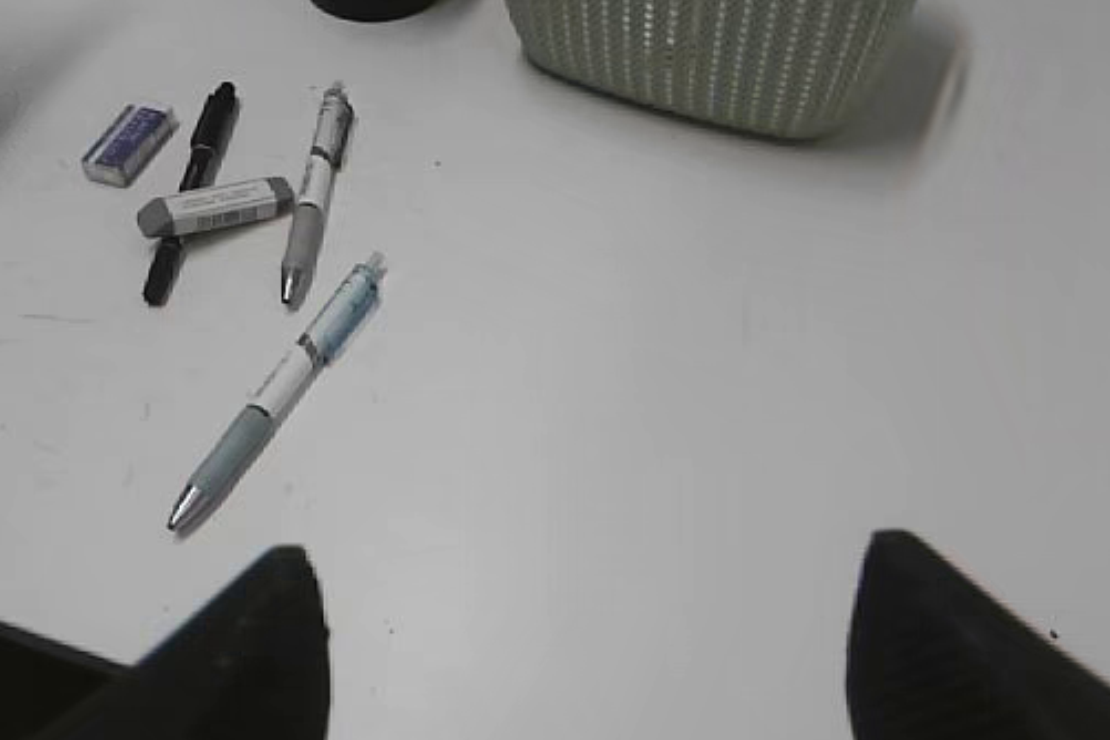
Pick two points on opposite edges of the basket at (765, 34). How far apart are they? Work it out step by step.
Actual size ≈ 18.1 cm
Edge pixels: (515, 22), (900, 22)
Apparent size = 900 - 515 = 385 px
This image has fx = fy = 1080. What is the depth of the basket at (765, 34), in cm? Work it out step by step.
Distance = focal length × actual size / apparent size = 1080 × 18.1 / 385 = 50.8 cm
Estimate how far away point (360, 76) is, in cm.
54.3
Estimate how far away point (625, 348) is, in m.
0.43
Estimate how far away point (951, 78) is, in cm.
55.3
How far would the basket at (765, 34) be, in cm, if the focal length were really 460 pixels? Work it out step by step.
Distance = focal length × actual size / apparent size = 460 × 18.1 / 385 = 21.6 cm
